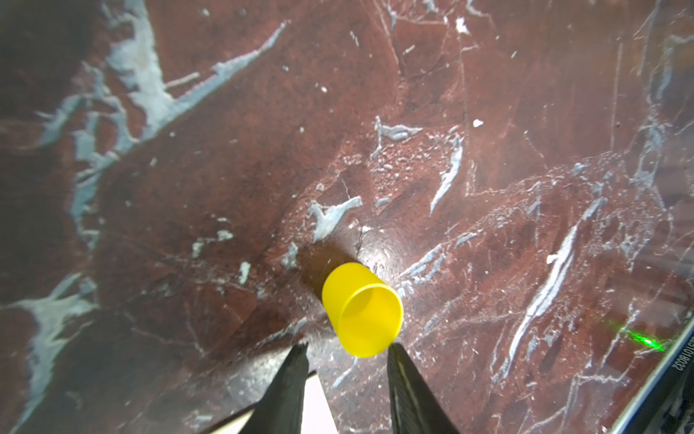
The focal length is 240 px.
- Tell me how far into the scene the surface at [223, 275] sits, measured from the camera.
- 9.1 cm
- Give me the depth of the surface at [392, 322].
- 9.3 cm
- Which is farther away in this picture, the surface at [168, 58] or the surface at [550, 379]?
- the surface at [550, 379]
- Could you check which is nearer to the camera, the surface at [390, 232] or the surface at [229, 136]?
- the surface at [229, 136]
